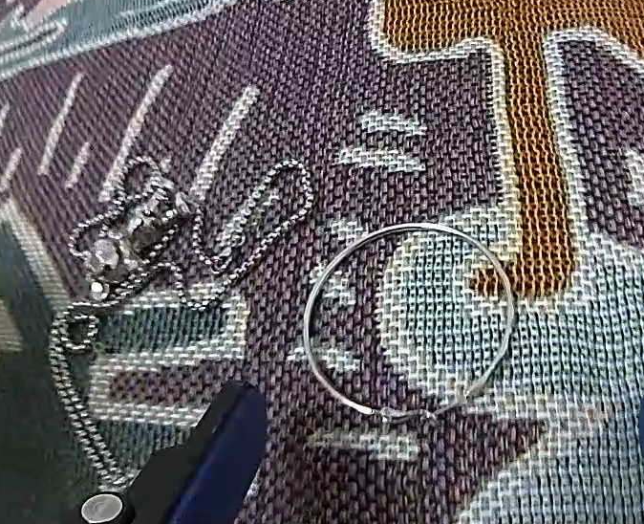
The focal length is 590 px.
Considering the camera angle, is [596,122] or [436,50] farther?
[436,50]

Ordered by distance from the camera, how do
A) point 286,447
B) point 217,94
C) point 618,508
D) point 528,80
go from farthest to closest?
point 217,94 → point 528,80 → point 286,447 → point 618,508

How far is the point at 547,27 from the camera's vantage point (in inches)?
6.64

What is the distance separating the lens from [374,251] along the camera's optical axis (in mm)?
149

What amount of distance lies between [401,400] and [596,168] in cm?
7.8

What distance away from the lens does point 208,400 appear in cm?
14.4

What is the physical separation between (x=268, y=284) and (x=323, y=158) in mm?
42

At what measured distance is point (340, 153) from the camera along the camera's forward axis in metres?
0.168

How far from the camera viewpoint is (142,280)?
0.548 feet

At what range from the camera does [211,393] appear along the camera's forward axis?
0.144m

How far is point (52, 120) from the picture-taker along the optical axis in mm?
226

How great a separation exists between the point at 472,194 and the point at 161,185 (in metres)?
0.091

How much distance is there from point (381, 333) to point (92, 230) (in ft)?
0.346

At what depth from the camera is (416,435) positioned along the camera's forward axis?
0.124 m

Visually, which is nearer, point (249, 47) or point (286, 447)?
point (286, 447)

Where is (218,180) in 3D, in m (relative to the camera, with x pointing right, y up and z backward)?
(-0.032, 0.024, -0.178)

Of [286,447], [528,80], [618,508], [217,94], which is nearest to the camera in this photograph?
[618,508]

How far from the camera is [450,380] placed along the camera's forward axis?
128mm

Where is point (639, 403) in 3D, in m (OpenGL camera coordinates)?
(0.067, -0.032, -0.110)

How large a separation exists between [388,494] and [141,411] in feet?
0.225

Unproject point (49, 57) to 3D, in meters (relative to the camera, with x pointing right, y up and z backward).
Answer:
(-0.138, 0.095, -0.255)

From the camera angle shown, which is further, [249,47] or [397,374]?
[249,47]

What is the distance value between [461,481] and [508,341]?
0.033m
